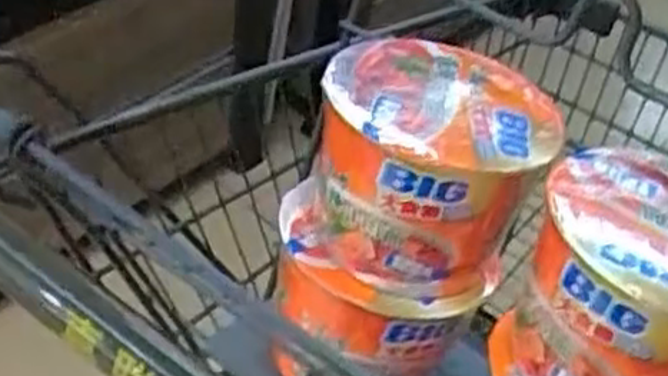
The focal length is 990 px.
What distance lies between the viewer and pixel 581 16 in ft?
3.353

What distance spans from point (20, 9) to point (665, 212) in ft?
2.458

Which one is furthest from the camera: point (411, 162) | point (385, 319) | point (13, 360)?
point (13, 360)

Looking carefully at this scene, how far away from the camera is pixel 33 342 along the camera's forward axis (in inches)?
58.89

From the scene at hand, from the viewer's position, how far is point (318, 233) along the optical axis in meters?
0.636

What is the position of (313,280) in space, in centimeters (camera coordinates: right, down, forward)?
(-1.3, 5.7, 61.7)

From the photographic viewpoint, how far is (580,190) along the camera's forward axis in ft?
1.794

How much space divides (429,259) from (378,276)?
35mm

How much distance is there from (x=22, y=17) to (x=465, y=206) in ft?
2.248

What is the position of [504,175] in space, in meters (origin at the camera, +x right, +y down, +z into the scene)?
(0.092, -0.007, 0.546)

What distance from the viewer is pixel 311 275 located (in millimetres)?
617

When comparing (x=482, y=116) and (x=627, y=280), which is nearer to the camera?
(x=627, y=280)

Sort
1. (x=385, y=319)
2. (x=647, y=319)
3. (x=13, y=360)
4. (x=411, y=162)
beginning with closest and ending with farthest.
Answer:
1. (x=647, y=319)
2. (x=411, y=162)
3. (x=385, y=319)
4. (x=13, y=360)

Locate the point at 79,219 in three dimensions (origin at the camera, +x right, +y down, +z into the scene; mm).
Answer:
(-150, 19, 579)

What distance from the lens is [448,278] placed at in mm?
610

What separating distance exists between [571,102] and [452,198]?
2.077 feet

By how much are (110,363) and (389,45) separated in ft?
1.119

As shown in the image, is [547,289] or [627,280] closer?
[627,280]

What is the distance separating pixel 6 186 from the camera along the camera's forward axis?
0.571 m

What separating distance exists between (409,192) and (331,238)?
0.273ft

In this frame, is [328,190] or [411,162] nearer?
[411,162]

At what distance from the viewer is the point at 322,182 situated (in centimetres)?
62.3

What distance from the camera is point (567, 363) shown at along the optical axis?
54.3cm
